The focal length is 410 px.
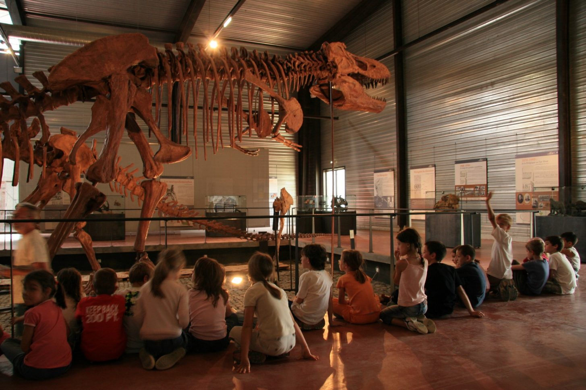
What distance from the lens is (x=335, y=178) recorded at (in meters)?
18.6

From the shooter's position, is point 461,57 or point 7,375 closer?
point 7,375

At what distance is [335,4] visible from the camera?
14.7 m

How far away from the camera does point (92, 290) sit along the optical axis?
16.1 ft

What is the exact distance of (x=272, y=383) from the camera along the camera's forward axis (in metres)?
2.80

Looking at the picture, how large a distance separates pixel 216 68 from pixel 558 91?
8.20 m

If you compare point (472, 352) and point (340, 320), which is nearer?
point (472, 352)

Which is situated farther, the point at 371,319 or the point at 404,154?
the point at 404,154

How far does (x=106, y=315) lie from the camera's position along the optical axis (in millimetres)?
3119

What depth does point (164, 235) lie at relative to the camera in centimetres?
1393

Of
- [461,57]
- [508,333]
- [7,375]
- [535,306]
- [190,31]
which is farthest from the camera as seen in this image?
[190,31]

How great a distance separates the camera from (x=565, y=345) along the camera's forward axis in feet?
11.7

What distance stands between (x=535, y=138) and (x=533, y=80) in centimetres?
149

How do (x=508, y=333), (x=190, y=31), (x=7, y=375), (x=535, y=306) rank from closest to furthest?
(x=7, y=375) < (x=508, y=333) < (x=535, y=306) < (x=190, y=31)

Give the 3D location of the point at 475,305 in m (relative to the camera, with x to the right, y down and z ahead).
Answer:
(2.12, 1.28, 4.74)

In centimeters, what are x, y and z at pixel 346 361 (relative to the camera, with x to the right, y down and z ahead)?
(42, 131, 321)

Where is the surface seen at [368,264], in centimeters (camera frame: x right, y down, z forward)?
(182, 169, 988)

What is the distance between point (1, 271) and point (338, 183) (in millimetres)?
14496

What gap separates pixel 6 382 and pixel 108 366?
0.64m

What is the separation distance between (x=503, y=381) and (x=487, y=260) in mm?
5753

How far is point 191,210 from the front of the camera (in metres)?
9.37

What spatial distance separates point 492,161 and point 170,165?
35.0 feet

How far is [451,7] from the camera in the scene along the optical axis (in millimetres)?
12219
